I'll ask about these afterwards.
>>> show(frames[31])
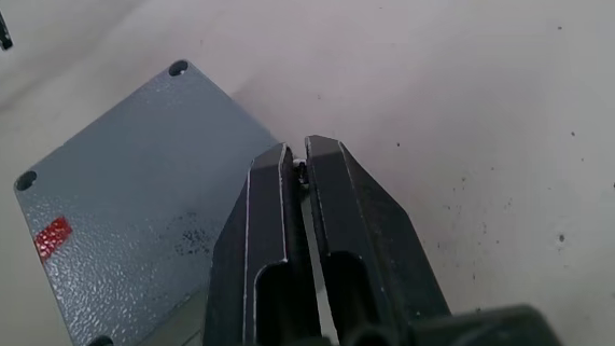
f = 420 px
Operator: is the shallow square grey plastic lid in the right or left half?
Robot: left
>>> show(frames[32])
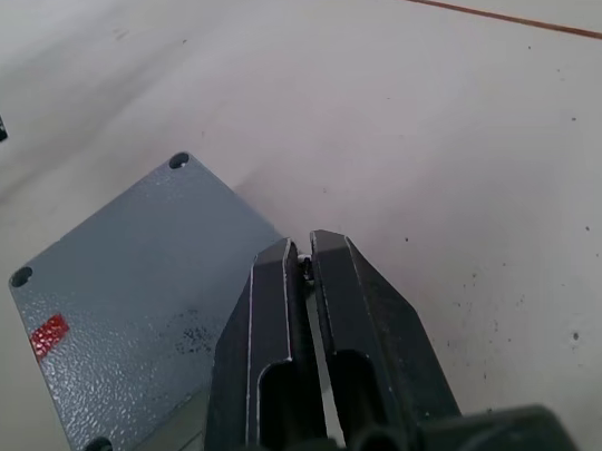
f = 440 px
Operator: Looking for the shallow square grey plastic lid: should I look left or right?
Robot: left
